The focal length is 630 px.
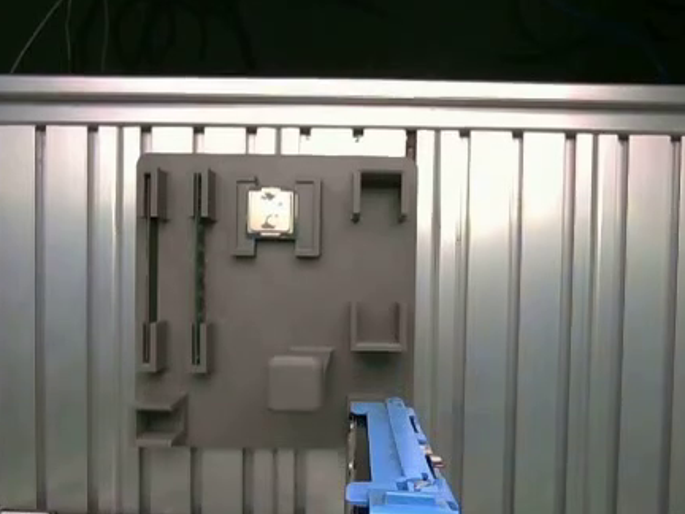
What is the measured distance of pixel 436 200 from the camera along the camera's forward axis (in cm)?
47.7

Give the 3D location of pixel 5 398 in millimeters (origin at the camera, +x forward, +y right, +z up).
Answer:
(481, -260, -110)

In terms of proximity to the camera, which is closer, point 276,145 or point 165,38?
point 276,145

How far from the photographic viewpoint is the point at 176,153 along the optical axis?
47.6cm

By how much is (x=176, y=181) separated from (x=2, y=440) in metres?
0.242

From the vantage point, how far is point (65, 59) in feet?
4.487

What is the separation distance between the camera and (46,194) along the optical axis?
487 millimetres

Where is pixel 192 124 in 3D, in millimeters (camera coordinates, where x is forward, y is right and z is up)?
(486, -113, 99)

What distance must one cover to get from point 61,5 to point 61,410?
116.5 cm

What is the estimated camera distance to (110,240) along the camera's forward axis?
1.587 feet

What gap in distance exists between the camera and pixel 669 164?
18.62 inches

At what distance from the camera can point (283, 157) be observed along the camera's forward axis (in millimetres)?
473

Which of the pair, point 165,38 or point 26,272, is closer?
point 26,272

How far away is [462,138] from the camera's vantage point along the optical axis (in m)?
0.483

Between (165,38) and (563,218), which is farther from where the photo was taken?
(165,38)

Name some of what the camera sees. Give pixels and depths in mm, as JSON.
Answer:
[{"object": "grey parts holder", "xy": [276, 303], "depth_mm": 468}]

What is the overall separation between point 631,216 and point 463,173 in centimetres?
13.2

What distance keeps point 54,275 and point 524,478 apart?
15.40 inches
